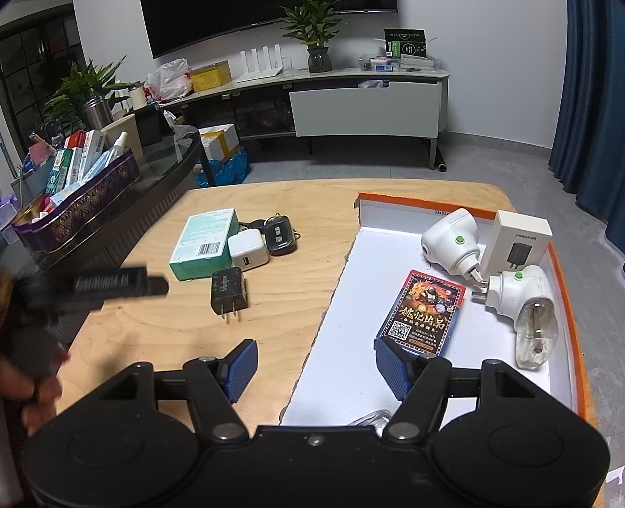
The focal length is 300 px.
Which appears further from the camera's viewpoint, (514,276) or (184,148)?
(184,148)

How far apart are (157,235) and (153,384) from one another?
423 mm

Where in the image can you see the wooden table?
(274, 324)

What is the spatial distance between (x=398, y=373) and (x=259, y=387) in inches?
6.71

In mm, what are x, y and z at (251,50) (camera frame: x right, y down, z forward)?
(-329, -1100, 1325)

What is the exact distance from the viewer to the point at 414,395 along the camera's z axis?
6.8 centimetres

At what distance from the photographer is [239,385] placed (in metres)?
0.099

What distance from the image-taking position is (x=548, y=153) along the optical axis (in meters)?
1.293

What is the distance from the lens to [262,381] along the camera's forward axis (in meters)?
0.238

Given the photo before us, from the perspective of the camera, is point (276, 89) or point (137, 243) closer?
point (137, 243)

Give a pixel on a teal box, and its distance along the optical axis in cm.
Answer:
(205, 243), 34.5 cm

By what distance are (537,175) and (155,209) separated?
164.1cm

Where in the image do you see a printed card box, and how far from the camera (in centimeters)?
(423, 312), 24.4 centimeters

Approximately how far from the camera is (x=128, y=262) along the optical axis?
395mm

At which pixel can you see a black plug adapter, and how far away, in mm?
[229,291], 295 mm

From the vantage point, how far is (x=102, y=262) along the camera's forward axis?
1.455 feet

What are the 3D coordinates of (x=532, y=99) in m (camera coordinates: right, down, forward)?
(1.175, -0.858, 1.135)

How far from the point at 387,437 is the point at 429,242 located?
0.857 feet

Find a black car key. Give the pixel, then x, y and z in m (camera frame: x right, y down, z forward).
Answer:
(279, 235), at (-0.040, -0.023, 0.363)

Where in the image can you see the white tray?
[346,376]

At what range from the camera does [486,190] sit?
1.374ft

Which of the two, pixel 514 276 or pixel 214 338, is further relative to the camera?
pixel 214 338

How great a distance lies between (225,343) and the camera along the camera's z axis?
27.2 cm
